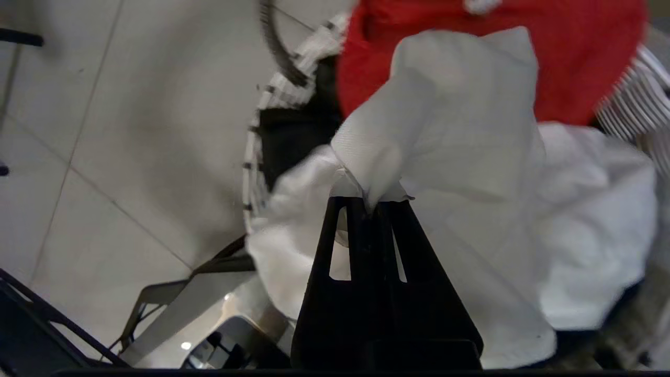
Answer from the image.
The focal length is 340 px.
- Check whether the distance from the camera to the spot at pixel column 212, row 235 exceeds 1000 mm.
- no
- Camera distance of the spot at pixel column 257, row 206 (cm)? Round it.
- Close to 35 cm.
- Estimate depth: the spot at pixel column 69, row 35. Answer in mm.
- That's 818 mm.
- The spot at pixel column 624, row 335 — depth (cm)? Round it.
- 25 cm, roughly.
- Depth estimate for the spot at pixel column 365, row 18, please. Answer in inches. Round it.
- That's 11 in.
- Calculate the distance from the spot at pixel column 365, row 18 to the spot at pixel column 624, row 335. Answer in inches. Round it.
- My estimate is 12 in.
